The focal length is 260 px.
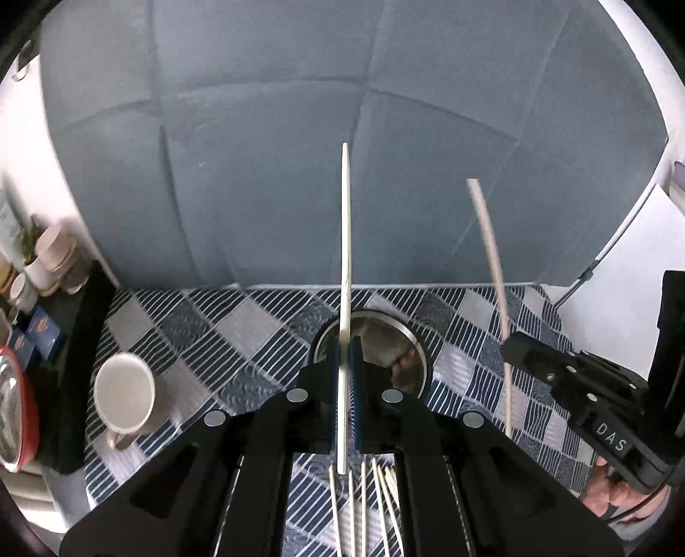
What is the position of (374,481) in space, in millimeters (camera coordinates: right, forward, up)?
(43, 268, -264)

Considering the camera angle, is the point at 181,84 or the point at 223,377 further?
the point at 223,377

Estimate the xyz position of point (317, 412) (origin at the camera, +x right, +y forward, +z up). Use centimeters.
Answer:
(-0.8, 7.4, -4.1)

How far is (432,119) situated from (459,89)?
47 mm

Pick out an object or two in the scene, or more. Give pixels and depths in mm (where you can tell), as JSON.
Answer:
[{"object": "grey-blue padded panel", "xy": [299, 150], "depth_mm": 242}, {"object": "round steel cup", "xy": [417, 342], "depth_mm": 230}, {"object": "white mug", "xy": [124, 396]}, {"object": "red-rimmed metal bowl", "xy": [13, 411]}, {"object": "pale chopstick", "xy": [346, 239]}]

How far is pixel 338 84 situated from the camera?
0.624 ft

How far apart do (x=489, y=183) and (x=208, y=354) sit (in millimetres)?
459

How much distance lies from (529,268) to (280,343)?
547mm

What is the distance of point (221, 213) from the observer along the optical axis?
0.951ft

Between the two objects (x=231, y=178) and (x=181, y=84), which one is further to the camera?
(x=231, y=178)

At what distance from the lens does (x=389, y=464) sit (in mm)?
286

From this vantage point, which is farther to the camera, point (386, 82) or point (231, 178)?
point (231, 178)

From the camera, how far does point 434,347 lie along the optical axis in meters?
0.411

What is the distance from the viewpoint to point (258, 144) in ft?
0.753

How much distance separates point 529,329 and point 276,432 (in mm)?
615

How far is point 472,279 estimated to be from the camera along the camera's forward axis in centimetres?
49.3

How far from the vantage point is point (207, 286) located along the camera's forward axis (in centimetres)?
39.7

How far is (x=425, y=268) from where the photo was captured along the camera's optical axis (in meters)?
0.438
